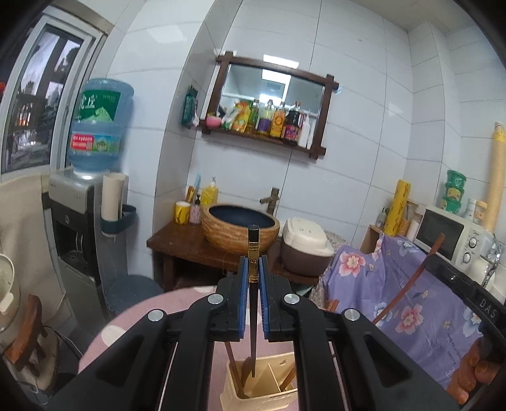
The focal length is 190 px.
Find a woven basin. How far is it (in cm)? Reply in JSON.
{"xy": [227, 216], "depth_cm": 103.7}
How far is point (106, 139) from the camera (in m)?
0.550
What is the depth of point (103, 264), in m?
0.645
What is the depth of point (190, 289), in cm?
55.0
